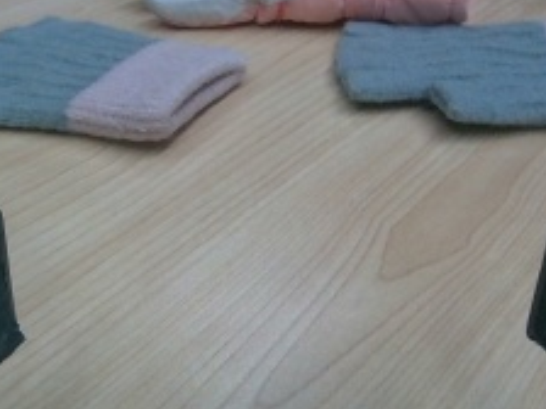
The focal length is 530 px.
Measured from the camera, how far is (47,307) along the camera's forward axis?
6.18 inches

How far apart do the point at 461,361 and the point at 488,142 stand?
0.375 ft

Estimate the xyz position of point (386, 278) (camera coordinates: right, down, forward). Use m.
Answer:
(0.035, 0.023, 0.170)

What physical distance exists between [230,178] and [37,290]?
84mm

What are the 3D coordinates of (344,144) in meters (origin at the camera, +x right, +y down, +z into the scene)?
(0.029, -0.025, 0.228)

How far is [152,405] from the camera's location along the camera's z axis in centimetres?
13.4

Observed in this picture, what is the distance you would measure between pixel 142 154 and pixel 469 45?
176 millimetres

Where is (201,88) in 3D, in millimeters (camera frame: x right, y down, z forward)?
(-34, -53, 244)

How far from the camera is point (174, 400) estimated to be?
0.135m

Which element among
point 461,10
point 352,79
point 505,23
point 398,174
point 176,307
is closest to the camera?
point 176,307

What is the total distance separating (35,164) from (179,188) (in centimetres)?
6.6

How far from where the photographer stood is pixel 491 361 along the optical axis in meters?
0.147

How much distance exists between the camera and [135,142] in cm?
23.0

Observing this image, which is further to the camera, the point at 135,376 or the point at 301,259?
the point at 301,259

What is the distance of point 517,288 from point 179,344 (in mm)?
104

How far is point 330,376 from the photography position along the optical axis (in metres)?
0.142

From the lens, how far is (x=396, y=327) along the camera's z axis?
0.155 m

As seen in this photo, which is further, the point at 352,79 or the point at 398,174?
the point at 352,79

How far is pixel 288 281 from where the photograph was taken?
168mm

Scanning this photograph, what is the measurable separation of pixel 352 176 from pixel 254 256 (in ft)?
0.190

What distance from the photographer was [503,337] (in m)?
0.154

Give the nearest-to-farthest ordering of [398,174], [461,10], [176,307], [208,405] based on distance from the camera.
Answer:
1. [208,405]
2. [176,307]
3. [398,174]
4. [461,10]

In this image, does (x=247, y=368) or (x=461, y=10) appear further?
(x=461, y=10)
